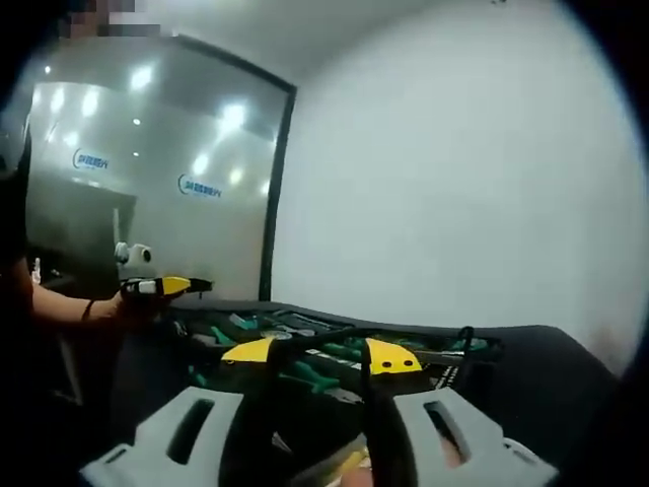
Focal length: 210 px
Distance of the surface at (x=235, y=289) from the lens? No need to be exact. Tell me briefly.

The scene depth at the surface at (x=235, y=289) is 105 cm.

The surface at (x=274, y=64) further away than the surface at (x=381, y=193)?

yes

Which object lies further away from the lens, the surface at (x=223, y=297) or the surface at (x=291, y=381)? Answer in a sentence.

Between the surface at (x=223, y=297) and the surface at (x=291, y=381), the object deeper in the scene is the surface at (x=223, y=297).

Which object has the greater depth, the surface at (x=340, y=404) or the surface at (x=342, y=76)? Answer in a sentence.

Between the surface at (x=340, y=404) and the surface at (x=342, y=76), the object deeper in the scene is the surface at (x=342, y=76).

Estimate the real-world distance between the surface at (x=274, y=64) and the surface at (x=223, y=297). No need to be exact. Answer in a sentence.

distance from the surface at (x=274, y=64) to the surface at (x=223, y=297) is roughly 164 cm

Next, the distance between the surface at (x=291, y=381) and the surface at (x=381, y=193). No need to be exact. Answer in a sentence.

The surface at (x=381, y=193) lies at a distance from the surface at (x=291, y=381) of about 68 cm.

